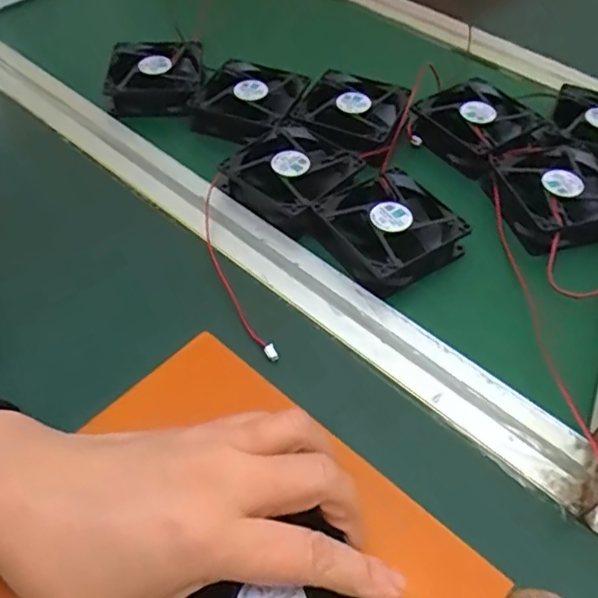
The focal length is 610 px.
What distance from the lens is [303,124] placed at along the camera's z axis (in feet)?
1.54

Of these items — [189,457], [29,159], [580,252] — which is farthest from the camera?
[29,159]

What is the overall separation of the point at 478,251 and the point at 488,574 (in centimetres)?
22.4

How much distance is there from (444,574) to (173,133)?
40.9 centimetres

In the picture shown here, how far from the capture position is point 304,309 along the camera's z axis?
0.38 metres

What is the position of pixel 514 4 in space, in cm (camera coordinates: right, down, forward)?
(29.4, -40.3, 82.8)

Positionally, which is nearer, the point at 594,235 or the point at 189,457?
the point at 189,457

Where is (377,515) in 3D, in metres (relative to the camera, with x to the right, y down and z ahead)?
(0.033, 0.092, 0.257)

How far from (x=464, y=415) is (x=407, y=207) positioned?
15.0 centimetres

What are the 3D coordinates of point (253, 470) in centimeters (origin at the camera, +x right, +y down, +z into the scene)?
(-1.7, 6.6, 23.4)

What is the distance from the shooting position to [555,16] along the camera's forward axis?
2.714ft

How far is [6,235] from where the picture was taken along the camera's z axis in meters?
0.83

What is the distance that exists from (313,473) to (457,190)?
289 millimetres

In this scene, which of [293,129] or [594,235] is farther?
[293,129]

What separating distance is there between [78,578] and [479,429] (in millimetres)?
219

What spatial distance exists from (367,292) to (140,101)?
27.3cm

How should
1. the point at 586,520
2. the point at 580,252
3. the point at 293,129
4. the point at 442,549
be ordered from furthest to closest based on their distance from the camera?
the point at 293,129
the point at 580,252
the point at 586,520
the point at 442,549

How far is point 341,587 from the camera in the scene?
224 millimetres

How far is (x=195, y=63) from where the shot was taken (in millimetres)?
549

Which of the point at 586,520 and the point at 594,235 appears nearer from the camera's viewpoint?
the point at 586,520

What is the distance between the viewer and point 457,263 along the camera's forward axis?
423 mm

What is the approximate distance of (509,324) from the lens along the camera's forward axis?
42.1cm

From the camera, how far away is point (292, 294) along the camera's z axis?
0.39 meters
